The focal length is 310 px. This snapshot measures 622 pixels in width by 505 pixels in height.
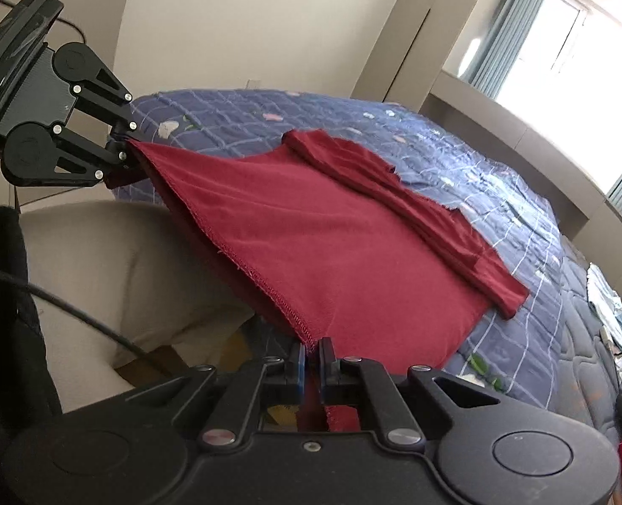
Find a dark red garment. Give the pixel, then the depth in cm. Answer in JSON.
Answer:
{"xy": [342, 249], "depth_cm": 34.5}

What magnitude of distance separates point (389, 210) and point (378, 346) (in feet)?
0.84

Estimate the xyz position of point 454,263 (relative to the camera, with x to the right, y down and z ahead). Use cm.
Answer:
(19.8, 1.3, 40.5)

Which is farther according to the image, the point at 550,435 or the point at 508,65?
the point at 508,65

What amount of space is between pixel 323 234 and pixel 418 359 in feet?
0.56

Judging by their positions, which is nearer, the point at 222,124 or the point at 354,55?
the point at 222,124

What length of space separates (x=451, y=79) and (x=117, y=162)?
2225 mm

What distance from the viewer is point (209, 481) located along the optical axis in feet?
0.14

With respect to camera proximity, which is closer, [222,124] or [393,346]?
[393,346]

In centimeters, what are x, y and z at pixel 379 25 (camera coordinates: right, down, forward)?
(50.1, -168.9, 185.8)

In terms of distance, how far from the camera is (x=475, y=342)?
0.34m

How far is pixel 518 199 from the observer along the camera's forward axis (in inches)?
41.69

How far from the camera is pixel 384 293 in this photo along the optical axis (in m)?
0.32

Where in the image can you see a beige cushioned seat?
[110, 271]

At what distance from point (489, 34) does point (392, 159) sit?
216.6 centimetres

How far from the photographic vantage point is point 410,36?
5.939 ft

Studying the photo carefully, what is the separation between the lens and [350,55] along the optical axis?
1.94 metres

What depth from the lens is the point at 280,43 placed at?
1.51 m

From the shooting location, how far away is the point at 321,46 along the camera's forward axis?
1712 millimetres

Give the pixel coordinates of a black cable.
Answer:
(80, 313)

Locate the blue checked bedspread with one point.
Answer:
[499, 182]
